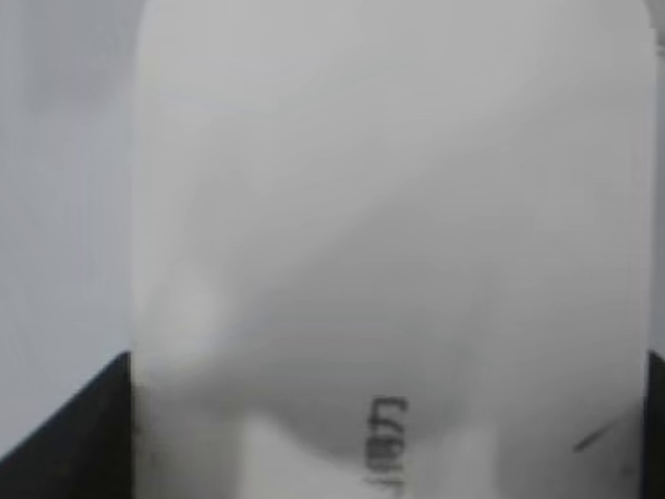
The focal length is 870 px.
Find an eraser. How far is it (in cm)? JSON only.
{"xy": [389, 291], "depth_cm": 9.9}
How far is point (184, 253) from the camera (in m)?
0.099
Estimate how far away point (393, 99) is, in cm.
9.8
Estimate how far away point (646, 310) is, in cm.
10.0
